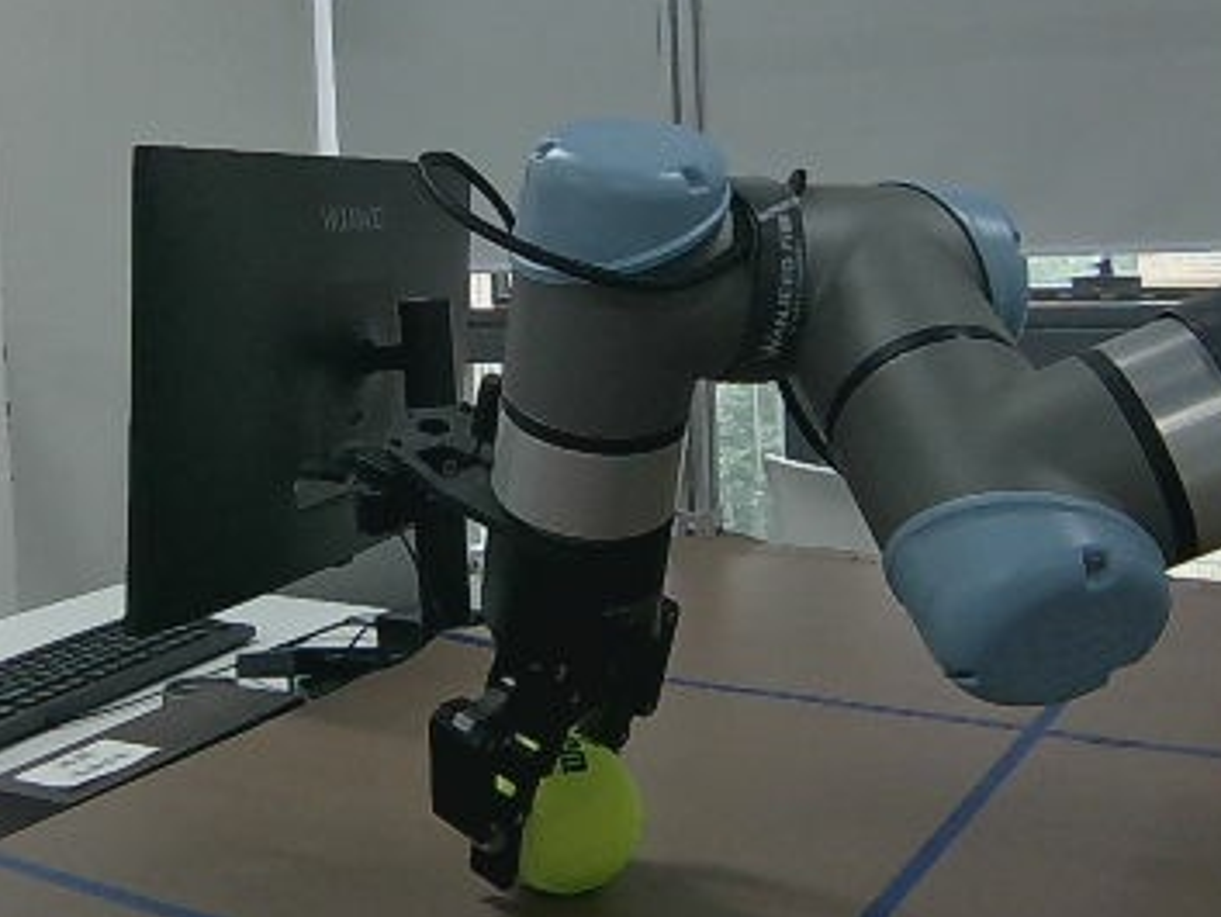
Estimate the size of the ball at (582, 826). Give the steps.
Physical span ~ 6.2 cm
Edge pixels: (551, 890), (617, 756)
Span in pixels = sqrt((617 - 551)**2 + (890 - 756)**2) = 149 px
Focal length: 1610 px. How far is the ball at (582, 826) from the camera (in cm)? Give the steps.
Distance = focal length * physical span / span in pixels = 1610 * 6.2 / 149 = 67.0 cm
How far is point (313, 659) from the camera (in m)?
1.25
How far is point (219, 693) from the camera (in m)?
1.14
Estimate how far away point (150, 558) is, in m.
1.02
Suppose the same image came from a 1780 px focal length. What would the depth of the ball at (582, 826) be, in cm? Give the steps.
Distance = focal length * physical span / span in pixels = 1780 * 6.2 / 149 = 74.1 cm
